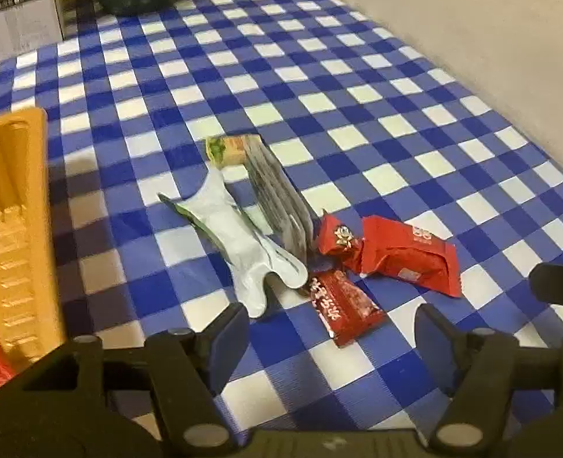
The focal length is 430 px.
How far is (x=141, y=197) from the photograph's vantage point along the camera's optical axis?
303mm

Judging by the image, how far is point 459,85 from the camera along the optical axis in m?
0.43

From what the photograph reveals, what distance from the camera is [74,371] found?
8.4 centimetres

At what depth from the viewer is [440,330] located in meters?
0.11

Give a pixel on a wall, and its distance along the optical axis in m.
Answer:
[547, 13], 0.315 m

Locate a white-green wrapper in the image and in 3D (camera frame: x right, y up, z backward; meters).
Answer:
(244, 234), at (-0.022, -0.003, -0.258)

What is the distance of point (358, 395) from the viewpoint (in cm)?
22.0

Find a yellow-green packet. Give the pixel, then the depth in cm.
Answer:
(232, 148), 32.6 cm

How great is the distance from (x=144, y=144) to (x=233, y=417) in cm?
22.8

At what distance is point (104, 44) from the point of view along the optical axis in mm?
446

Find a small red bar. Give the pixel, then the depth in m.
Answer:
[341,306], 0.240 m

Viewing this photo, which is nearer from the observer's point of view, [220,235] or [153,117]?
[220,235]

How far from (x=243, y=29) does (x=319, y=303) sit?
1.239 feet

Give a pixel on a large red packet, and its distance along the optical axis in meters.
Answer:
[406, 255], 0.257 meters

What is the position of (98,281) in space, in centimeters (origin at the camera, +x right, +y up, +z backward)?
(-11.7, -3.4, -25.6)

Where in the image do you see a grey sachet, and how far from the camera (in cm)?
(282,199), 25.4 cm

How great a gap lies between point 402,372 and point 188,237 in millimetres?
159

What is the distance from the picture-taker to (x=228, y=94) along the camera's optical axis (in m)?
0.39

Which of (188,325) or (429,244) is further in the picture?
(429,244)

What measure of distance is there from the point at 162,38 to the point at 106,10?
137mm

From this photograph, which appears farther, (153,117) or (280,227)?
(153,117)

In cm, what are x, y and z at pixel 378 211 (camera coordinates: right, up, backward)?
(7.0, 1.3, -31.0)

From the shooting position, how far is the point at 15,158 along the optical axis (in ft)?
0.88
